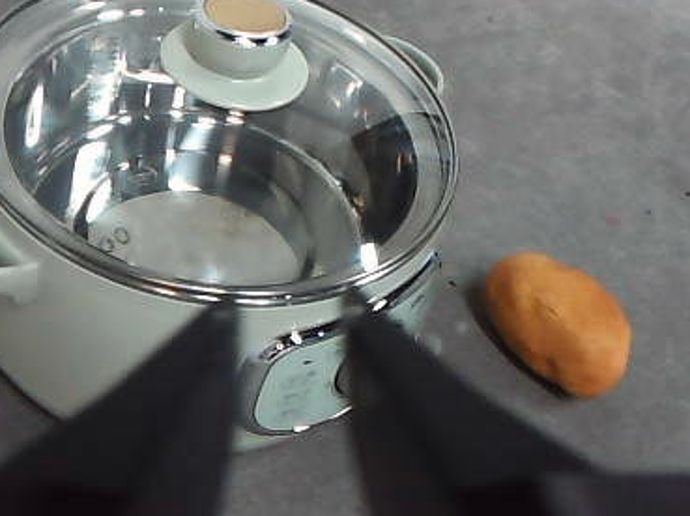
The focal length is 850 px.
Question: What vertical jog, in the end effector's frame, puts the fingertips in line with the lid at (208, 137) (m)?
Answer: 0.107 meters down

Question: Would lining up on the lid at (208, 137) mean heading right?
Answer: no

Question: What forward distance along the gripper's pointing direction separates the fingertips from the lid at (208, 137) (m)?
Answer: 0.375 meters

